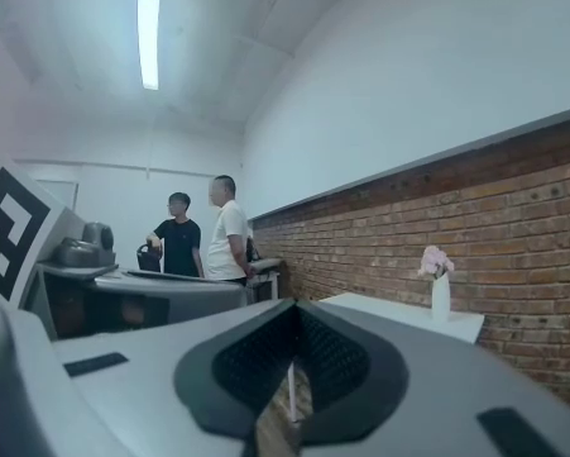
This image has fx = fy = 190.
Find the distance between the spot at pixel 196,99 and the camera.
2375 millimeters

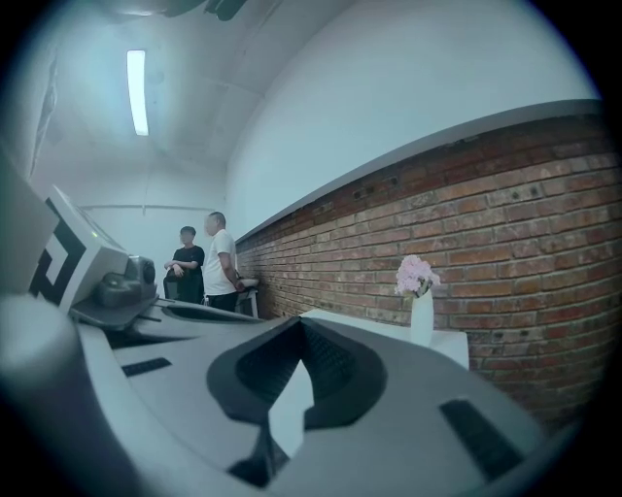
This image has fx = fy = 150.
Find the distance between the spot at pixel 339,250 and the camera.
790 millimeters

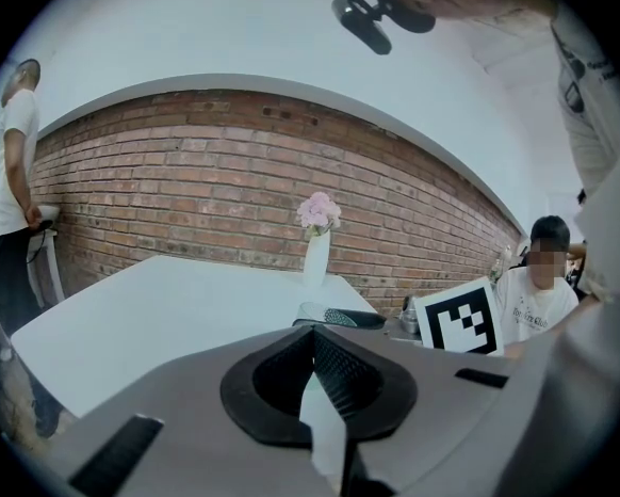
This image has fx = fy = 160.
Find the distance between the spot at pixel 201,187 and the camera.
529 millimeters

